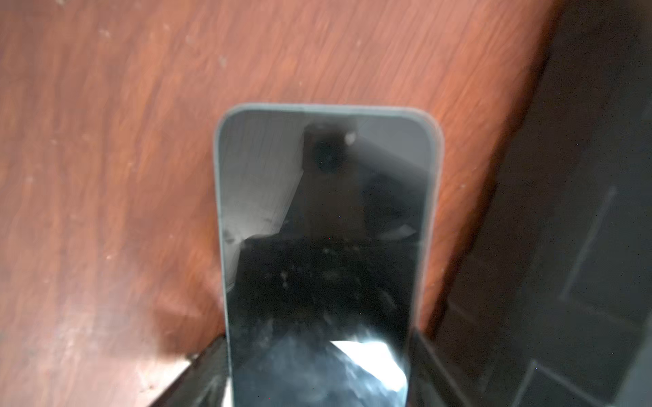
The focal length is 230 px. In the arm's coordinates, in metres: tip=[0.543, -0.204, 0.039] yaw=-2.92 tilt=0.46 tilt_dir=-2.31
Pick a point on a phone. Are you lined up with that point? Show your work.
Phone: pixel (315, 256)
Where the gripper would land: (321, 338)
Gap right in the picture ≈ -0.002 m
Gap up in the picture ≈ 0.035 m
Picture right, in the arm's axes = (cos(yaw), sin(yaw)) = (cos(-2.92), sin(-2.92)) = (-0.976, -0.220)
Picture up, in the arm's axes = (-sin(yaw), cos(yaw)) = (0.220, -0.976)
Move = gap right · picture right + gap up · picture up = -0.002 · (-0.976, -0.220) + 0.035 · (0.220, -0.976) = (0.010, -0.034) m
Target = tip + move = (0.543, -0.204) + (0.010, -0.034) = (0.553, -0.238) m
Length of the move = √(0.010² + (-0.034)²) = 0.035 m
Lined up (within 0.02 m)? 0.035 ≥ 0.02, so no
